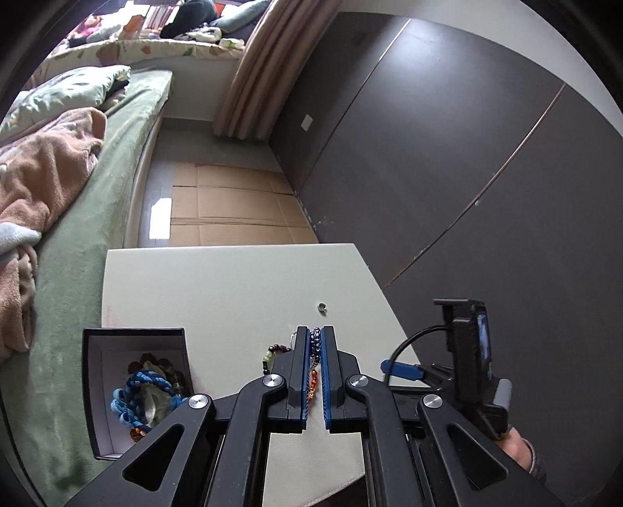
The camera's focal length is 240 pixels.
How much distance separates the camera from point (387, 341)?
14.3 in
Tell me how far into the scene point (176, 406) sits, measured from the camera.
6.1 in
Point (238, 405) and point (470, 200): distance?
28.8 in
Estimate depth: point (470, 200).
22.1 in
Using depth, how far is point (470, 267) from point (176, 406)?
28.2 in
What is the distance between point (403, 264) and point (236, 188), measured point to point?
35.1 in
